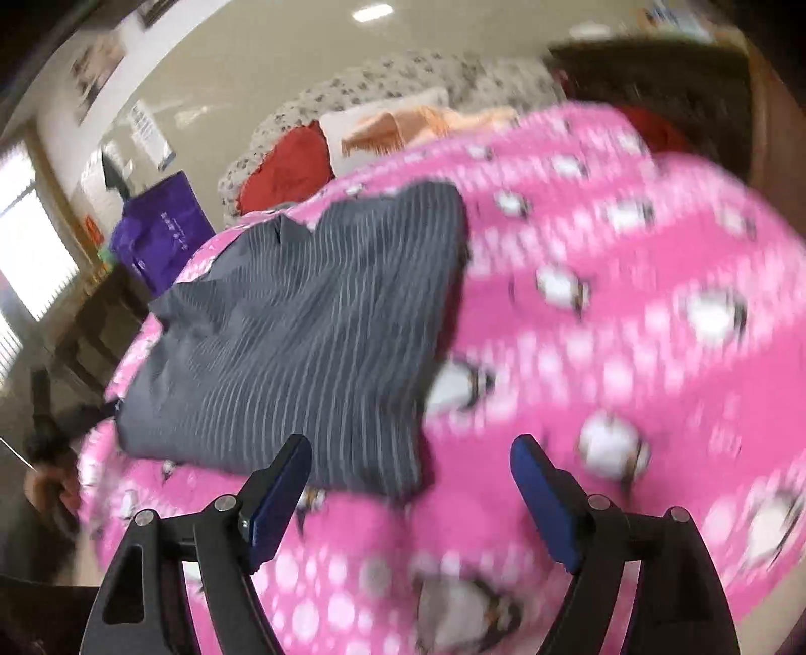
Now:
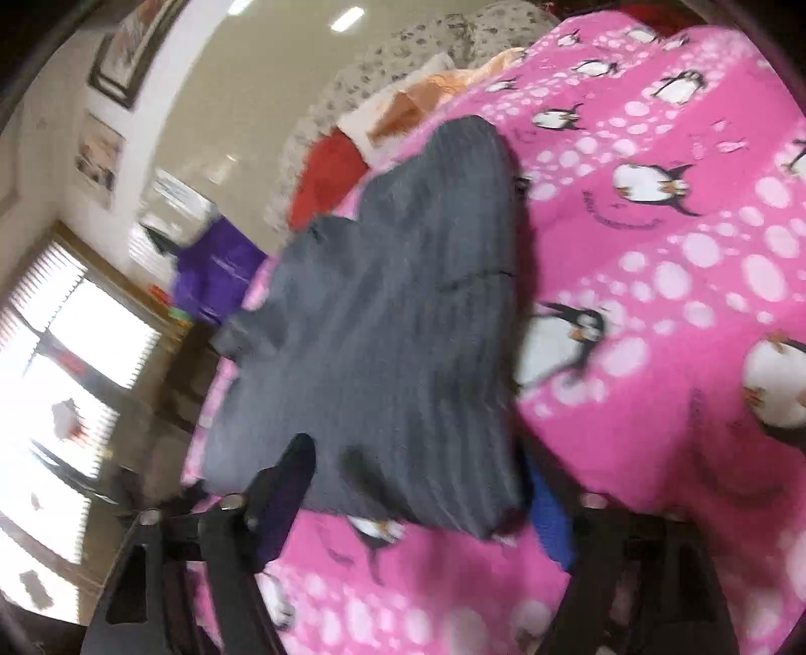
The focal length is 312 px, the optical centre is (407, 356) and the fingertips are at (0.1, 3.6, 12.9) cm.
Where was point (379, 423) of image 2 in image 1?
[319, 420]
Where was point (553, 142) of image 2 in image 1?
[503, 225]
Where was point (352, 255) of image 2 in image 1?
[307, 268]
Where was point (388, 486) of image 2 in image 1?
[324, 467]
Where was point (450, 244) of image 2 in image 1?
[398, 293]
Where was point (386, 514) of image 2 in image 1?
[320, 485]
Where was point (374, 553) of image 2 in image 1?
[302, 515]
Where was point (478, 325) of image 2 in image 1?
[407, 364]
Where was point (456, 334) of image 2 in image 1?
[390, 367]
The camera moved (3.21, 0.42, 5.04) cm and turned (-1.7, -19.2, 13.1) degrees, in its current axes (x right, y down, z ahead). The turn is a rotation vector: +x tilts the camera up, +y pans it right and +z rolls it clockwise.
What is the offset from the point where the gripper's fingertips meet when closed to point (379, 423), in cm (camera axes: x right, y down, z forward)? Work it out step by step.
In image 1: (319, 420)
Lens distortion: small
With the camera's turn undone = (319, 420) rotated by (1.7, 19.2, -13.1) degrees = (440, 415)
Parallax in x = 440 − 379 = 61 px
Pixels from centre = 440 − 407 = 33 px
Depth = (focal length × move right − pixels from centre × move ahead) ÷ parallax = (312 × 3.21 − 33 × 5.04) ÷ 61 = (1001.52 − 166.32) ÷ 61 = 835.2 ÷ 61 = 13.7 cm
Right of the camera = (x − centre x) × depth ÷ focal length = (379 − 407) × 13.7 ÷ 312 = -1.2 cm
Down from the camera = (y − centre y) × depth ÷ focal length = (423 − 356) × 13.7 ÷ 312 = 2.9 cm
From the fingertips = (right, down, depth) − fingertips = (-1.2, 2.9, 13.7) − (0.1, 3.6, 12.9) = (-1.3, -0.7, 0.8) cm
Between the fingers? maybe
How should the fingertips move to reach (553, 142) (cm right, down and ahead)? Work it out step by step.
In image 1: (503, 225)
Lens distortion: too large to triangulate
Depth ≈ 18.3 cm
Right of the camera ≈ 11.5 cm
Down from the camera ≈ -16.9 cm
From the fingertips = (right, down, depth) − fingertips = (11.5, -16.9, 18.3) − (0.1, 3.6, 12.9) = (11.4, -20.5, 5.4) cm
Between the fingers? no
